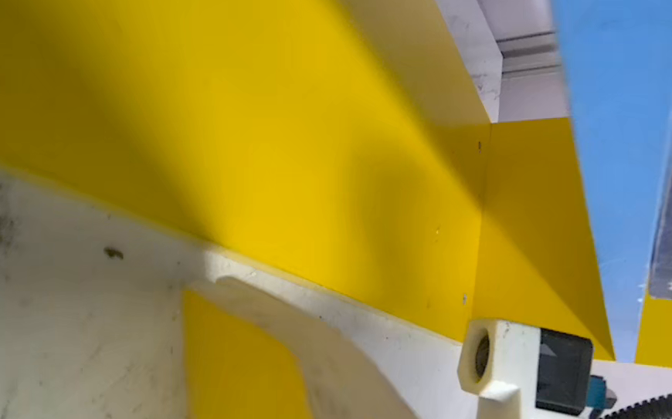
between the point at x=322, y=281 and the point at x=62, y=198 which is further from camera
the point at x=322, y=281
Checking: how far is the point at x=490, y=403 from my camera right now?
about 20.9 cm
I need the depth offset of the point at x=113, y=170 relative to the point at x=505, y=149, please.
about -34.4 cm
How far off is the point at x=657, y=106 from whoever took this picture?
about 6.5 cm
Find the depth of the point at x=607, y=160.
about 7.8 cm
